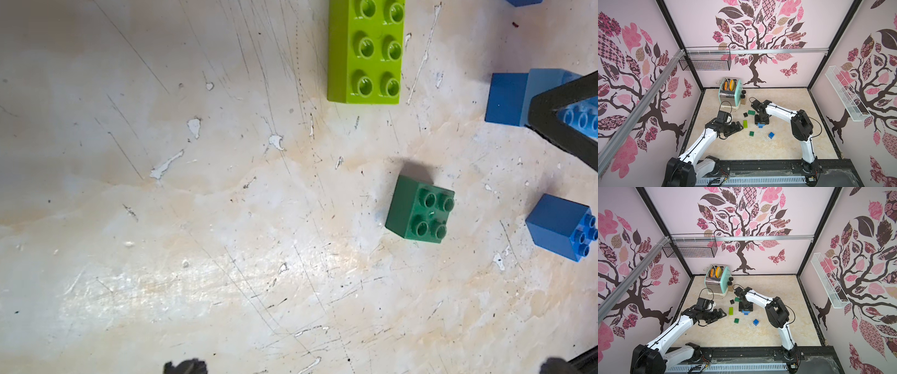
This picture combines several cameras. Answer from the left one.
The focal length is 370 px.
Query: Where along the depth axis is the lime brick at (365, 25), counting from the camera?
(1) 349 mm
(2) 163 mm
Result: 2
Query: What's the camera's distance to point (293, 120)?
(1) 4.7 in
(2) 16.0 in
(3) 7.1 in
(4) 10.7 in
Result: 3
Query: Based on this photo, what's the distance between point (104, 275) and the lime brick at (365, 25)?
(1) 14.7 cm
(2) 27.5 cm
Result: 1
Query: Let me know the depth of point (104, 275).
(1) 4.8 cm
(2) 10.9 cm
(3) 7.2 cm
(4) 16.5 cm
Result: 4
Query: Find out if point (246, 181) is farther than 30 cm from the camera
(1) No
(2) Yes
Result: 1
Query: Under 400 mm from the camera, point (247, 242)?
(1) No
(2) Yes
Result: 2
